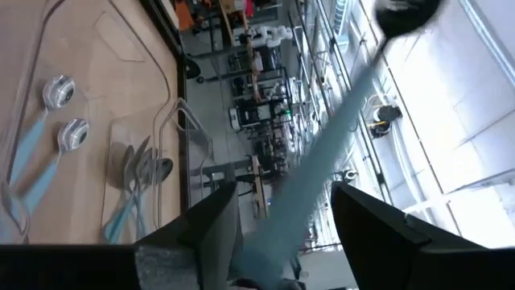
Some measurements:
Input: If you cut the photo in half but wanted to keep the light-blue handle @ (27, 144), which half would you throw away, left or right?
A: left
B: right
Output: B
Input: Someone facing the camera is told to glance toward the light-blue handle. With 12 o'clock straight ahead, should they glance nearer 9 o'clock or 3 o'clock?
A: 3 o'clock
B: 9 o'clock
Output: A
